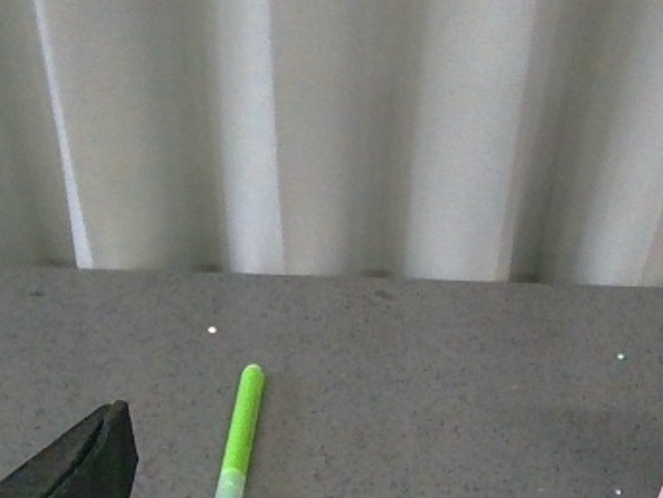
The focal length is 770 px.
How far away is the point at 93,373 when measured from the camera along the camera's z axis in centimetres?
54.2

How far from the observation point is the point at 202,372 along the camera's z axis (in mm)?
546

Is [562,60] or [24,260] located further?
[24,260]

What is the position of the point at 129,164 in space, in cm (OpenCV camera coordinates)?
(-16.1, -6.7, 62.4)

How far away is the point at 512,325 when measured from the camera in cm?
60.0

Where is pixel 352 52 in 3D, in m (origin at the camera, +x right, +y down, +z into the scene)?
(0.016, -0.144, 0.570)

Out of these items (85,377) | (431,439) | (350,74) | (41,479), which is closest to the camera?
(41,479)

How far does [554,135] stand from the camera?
0.627 meters

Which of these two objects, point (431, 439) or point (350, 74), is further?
point (350, 74)

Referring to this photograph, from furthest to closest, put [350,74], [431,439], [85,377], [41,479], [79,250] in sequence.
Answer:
[79,250]
[350,74]
[85,377]
[431,439]
[41,479]

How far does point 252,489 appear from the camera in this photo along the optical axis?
45.1 cm

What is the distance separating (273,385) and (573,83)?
0.332 metres

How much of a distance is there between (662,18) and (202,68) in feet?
1.120

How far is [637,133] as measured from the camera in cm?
58.7

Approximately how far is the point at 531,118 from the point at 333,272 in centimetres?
21.4

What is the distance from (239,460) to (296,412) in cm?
6.6

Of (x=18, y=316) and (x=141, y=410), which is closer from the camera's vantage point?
(x=141, y=410)

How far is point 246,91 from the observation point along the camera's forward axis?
57.9 cm

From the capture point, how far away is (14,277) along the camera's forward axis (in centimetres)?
64.7

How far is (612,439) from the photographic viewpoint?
49.1 cm

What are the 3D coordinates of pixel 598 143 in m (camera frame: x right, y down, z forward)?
(0.218, -0.086, 0.617)

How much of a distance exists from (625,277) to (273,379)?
0.324m

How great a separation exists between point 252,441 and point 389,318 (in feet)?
0.563
